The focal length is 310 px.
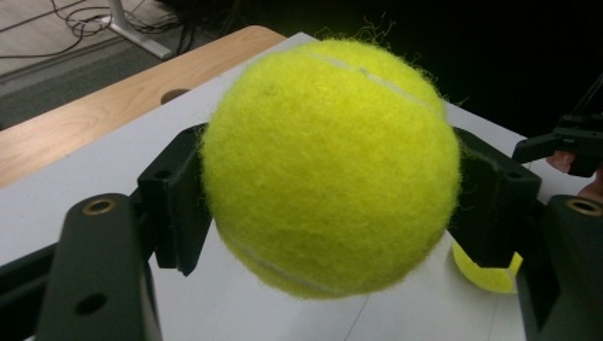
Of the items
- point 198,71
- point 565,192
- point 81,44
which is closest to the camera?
point 565,192

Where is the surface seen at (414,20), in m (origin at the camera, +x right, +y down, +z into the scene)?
(0.347, -0.460, 0.940)

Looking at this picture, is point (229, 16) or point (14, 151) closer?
point (14, 151)

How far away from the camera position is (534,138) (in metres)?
0.28

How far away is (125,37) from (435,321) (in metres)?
1.94

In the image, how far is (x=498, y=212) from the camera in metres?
0.08

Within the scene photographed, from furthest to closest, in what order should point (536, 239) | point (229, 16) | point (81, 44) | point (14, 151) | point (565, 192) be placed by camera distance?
point (81, 44)
point (229, 16)
point (565, 192)
point (14, 151)
point (536, 239)

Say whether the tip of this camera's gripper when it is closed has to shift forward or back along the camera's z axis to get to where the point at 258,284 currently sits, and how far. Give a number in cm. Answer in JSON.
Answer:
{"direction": "forward", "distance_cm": 13.4}

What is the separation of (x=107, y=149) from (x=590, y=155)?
448 mm

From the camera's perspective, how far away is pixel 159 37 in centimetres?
171.2

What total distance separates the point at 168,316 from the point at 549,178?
437 millimetres

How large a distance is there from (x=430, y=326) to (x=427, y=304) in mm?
16

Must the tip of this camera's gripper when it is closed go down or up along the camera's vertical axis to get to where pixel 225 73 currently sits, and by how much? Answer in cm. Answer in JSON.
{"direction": "up", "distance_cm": 13.0}

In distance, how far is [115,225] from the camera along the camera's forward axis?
0.07 m

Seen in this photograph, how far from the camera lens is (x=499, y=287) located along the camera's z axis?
9.37 inches

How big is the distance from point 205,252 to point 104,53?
1.73 m

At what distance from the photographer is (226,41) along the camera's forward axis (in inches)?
20.53

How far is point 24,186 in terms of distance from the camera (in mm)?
266

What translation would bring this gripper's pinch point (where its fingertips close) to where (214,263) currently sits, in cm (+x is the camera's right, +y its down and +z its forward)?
(-7.5, 7.9, 14.0)

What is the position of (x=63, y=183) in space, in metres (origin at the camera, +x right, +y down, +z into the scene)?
(-0.213, 0.012, 0.274)

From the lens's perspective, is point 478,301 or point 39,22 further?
point 39,22

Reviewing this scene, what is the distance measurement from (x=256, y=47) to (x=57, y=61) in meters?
1.46

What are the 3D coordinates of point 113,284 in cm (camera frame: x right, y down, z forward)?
(-3.2, 2.0, 5.3)

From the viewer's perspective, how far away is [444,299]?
257 millimetres

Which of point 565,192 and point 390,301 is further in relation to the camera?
point 565,192

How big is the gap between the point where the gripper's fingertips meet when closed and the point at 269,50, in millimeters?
427

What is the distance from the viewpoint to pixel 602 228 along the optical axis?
6.3 centimetres
